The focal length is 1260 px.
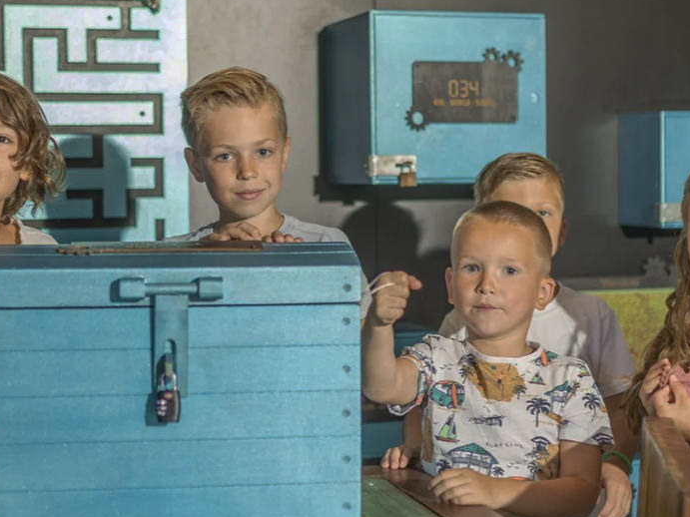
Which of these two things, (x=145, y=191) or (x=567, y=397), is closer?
(x=567, y=397)

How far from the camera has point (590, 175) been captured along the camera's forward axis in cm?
413

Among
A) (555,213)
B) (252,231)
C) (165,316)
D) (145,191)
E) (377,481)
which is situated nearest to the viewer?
(165,316)

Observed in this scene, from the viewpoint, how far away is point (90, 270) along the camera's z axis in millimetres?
1699

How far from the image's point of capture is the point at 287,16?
382 centimetres

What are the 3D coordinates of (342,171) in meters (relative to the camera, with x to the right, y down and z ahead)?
(-0.01, -0.26, 3.79)

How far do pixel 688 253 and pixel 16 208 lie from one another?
1.35 metres

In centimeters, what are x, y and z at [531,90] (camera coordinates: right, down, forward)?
(55, -50, 374)

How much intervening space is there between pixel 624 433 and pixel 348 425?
3.14 feet

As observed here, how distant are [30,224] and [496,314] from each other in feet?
5.90

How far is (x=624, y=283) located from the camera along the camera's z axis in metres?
3.95

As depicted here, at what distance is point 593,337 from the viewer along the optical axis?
2.84 metres

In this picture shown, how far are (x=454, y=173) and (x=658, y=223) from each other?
2.38 ft

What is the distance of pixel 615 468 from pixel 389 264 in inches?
66.2

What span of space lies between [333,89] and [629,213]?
3.49 ft

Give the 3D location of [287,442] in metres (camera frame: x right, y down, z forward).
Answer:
(-0.08, 0.26, 1.76)

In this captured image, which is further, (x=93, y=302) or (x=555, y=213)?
(x=555, y=213)

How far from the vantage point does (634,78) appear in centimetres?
417

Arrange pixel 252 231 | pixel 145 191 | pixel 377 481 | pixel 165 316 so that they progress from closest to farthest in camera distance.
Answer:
pixel 165 316 < pixel 377 481 < pixel 252 231 < pixel 145 191

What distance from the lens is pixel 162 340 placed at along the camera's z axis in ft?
5.58

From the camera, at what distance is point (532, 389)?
2.19 m

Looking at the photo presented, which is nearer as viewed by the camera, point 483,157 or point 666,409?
point 666,409

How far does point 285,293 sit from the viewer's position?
68.7 inches
